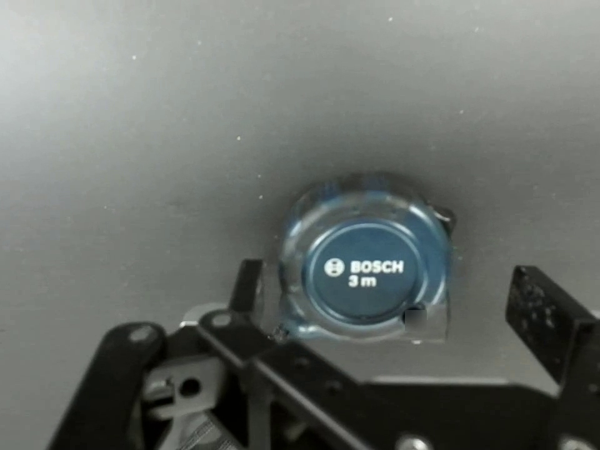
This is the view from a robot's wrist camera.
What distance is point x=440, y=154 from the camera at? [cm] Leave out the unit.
17.8
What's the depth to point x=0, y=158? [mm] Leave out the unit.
182
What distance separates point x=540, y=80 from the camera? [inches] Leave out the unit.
6.6
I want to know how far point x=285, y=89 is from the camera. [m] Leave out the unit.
0.172
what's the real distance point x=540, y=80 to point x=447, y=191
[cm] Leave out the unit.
5.2
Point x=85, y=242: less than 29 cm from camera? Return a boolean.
true
